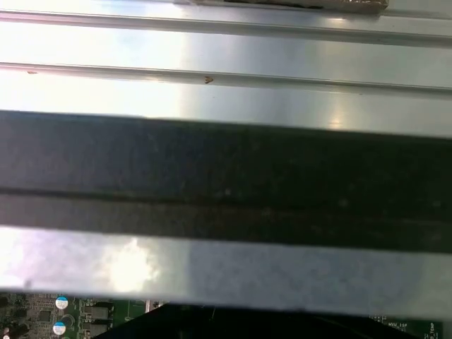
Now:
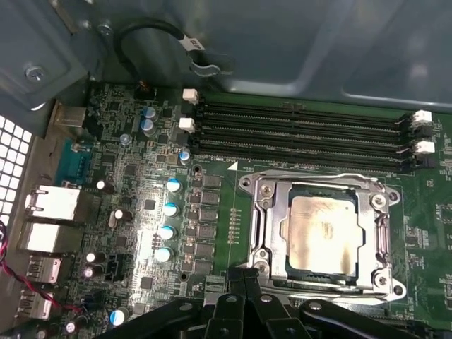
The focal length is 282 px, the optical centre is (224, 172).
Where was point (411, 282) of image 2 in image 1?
out of view
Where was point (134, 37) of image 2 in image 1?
out of view
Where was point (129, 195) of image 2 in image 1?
[23, 306]
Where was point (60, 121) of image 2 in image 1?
out of view
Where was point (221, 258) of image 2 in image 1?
out of view
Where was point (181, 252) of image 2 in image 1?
out of view
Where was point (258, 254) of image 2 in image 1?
out of view
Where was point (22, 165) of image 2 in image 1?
out of view
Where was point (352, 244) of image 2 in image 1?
out of view
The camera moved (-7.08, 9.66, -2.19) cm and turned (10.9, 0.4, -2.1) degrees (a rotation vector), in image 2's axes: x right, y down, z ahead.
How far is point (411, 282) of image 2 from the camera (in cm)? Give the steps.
Match in image 1: out of view, so can't triangulate
Estimated depth ≈ 16.5 cm
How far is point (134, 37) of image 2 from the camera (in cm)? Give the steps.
Match in image 1: out of view, so can't triangulate
Estimated depth ≈ 15.1 cm
